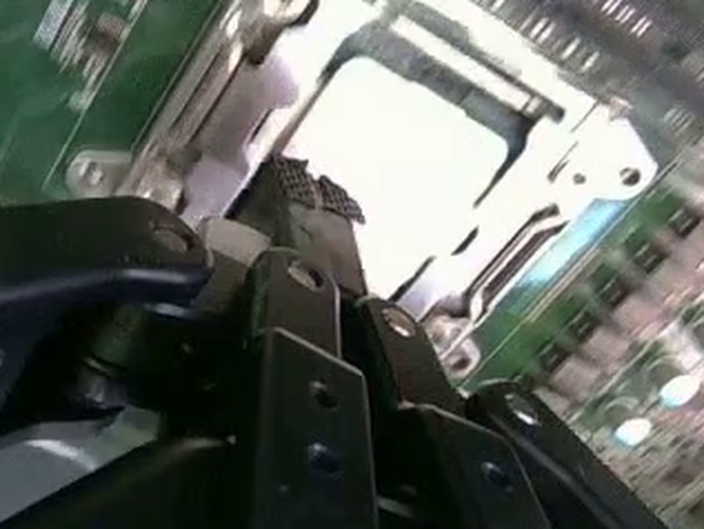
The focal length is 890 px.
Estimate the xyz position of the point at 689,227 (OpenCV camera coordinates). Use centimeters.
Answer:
(7.0, -0.8, 19.5)

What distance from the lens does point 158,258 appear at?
4.14 inches

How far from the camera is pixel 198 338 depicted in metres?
0.113

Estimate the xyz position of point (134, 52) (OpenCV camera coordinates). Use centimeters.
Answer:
(-4.0, -3.9, 16.0)

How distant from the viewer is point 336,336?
114mm

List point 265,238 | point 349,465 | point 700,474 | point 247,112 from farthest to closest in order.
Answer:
point 700,474
point 247,112
point 265,238
point 349,465

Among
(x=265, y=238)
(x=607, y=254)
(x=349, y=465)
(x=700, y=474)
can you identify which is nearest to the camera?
(x=349, y=465)

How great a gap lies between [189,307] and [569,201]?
9.8 cm

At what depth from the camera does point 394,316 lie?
0.130 meters

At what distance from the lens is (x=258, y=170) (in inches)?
6.45

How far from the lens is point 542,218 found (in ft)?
0.609

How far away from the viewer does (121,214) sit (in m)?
0.109

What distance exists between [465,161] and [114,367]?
9.1 centimetres

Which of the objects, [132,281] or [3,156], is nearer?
[132,281]

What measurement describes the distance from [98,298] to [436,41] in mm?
90

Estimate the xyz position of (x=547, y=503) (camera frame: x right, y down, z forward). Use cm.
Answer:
(2.3, 2.9, 11.1)

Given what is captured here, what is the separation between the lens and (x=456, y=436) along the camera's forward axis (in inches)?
3.93

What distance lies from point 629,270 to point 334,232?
0.274ft

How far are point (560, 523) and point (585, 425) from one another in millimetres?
120

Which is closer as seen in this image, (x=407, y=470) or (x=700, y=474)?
(x=407, y=470)

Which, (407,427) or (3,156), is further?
(3,156)

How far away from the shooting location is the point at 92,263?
0.096 meters

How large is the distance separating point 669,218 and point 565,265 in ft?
0.075
